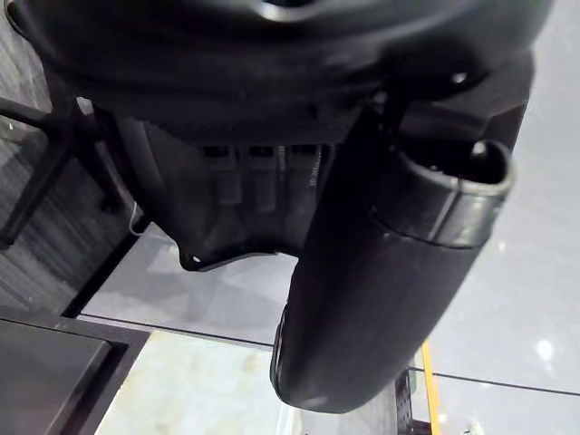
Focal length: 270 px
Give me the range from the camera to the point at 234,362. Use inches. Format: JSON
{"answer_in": 10.6}
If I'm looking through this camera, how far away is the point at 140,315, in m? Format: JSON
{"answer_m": 0.825}
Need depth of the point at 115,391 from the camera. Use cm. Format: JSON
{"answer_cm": 24.9}
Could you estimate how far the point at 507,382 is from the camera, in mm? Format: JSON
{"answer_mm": 700}
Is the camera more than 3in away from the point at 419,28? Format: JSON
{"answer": false}
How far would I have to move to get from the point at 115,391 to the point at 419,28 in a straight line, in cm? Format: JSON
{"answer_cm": 33.2}
